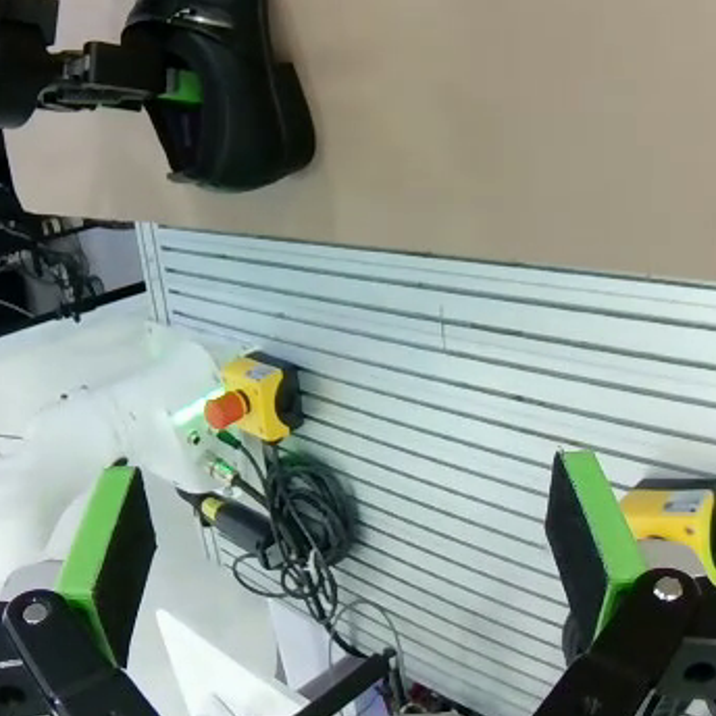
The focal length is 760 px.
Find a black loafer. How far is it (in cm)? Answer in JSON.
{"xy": [200, 7], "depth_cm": 47.9}
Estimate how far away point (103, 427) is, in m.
0.84
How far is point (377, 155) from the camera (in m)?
0.49
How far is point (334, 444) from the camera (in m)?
0.84
